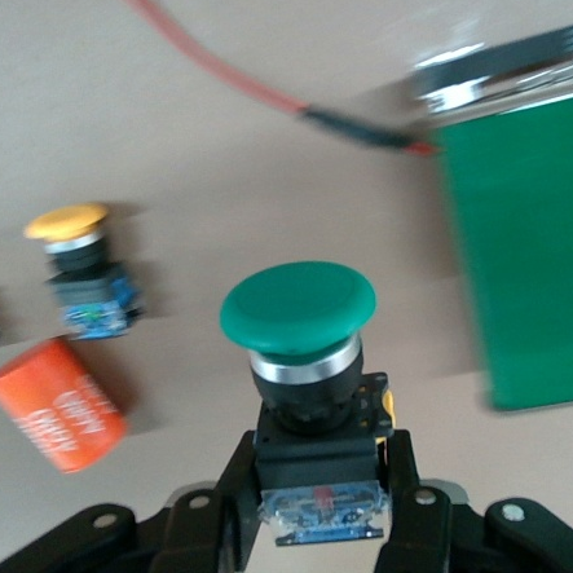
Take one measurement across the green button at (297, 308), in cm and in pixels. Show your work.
Actual size ~ 3.8 cm
Edges: (223, 308), (374, 308)
Apparent size = 374 - 223 = 151 px
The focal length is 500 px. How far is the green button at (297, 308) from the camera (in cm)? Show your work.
Depth = focal length * actual size / apparent size = 500 * 3.8 / 151 = 12.6 cm
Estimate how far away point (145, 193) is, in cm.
29.8
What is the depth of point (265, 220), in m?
0.30
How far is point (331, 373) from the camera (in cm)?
12.4
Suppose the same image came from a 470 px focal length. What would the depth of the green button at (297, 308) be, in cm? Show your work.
Depth = focal length * actual size / apparent size = 470 * 3.8 / 151 = 11.8 cm
